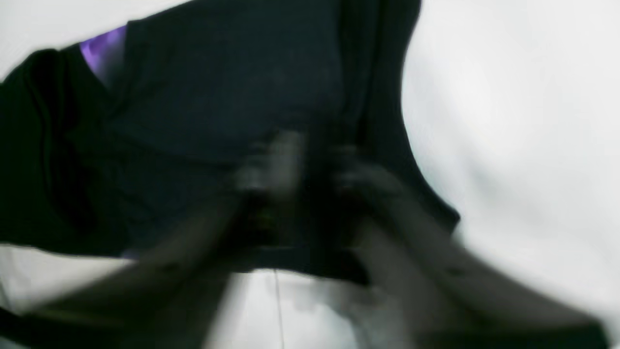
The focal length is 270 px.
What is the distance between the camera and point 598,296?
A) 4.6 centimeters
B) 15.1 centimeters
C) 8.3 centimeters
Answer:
B) 15.1 centimeters
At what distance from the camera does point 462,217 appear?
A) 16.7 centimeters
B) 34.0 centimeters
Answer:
A) 16.7 centimeters
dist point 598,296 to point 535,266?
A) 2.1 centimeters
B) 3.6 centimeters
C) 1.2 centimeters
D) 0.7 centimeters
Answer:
B) 3.6 centimeters
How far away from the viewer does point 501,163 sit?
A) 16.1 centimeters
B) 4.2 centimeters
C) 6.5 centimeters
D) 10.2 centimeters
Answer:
A) 16.1 centimeters
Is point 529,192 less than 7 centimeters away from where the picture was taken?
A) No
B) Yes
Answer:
A) No
